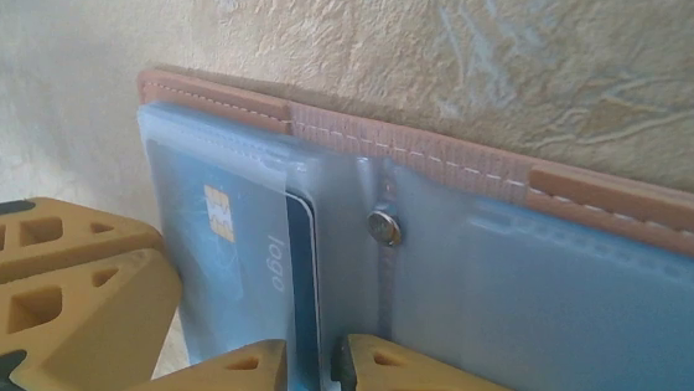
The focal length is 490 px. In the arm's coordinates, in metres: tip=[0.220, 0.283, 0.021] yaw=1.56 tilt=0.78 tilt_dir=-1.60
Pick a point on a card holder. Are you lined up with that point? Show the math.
Card holder: at (588, 320)
Where the gripper would land if it went straight down: (317, 358)
Offset right in the image ≈ 0.040 m
Offset up in the image ≈ 0.030 m
Image right, in the arm's axes = (cos(yaw), sin(yaw)) = (cos(1.56), sin(1.56)) = (0.011, 1.000)
Image up, in the arm's axes = (-sin(yaw), cos(yaw)) = (-1.000, 0.011)
Move = offset right * image right + offset up * image up = 0.040 * (0.011, 1.000) + 0.030 * (-1.000, 0.011) = (-0.030, 0.040) m
New position = tip + move = (0.220, 0.283) + (-0.030, 0.040) = (0.190, 0.323) m
Length of the move = sqrt((-0.030)^2 + 0.040^2) = 0.050 m
Lined up (within 0.02 m)? 0.050 >= 0.02, so no
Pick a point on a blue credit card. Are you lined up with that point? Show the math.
Blue credit card: at (238, 235)
Where the gripper would land if it went straight down: (317, 358)
Offset right in the image ≈ -0.022 m
Offset up in the image ≈ 0.018 m
Image right, in the arm's axes = (cos(yaw), sin(yaw)) = (cos(1.56), sin(1.56)) = (0.011, 1.000)
Image up, in the arm's axes = (-sin(yaw), cos(yaw)) = (-1.000, 0.011)
Move = offset right * image right + offset up * image up = -0.022 * (0.011, 1.000) + 0.018 * (-1.000, 0.011) = (-0.018, -0.022) m
New position = tip + move = (0.220, 0.283) + (-0.018, -0.022) = (0.202, 0.261) m
Length of the move = sqrt((-0.018)^2 + (-0.022)^2) = 0.028 m
Lined up (within 0.02 m)? 0.028 >= 0.02, so no
